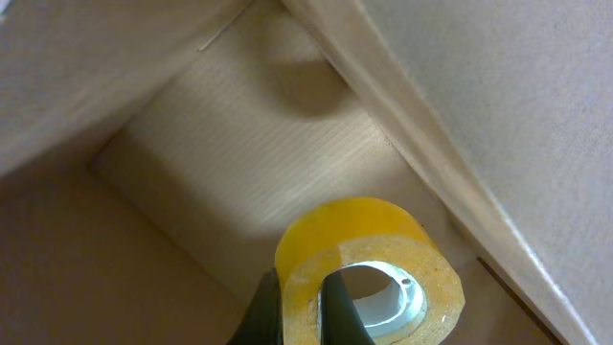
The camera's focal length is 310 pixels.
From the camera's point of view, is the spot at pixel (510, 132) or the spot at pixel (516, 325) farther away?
spot at pixel (516, 325)

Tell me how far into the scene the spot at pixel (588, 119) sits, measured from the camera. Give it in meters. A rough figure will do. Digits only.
0.08

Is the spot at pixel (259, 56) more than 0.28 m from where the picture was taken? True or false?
false

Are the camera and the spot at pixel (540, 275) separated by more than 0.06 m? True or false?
true

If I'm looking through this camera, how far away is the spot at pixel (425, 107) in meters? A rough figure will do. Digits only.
0.06

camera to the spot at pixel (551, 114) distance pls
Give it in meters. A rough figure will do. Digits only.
0.07

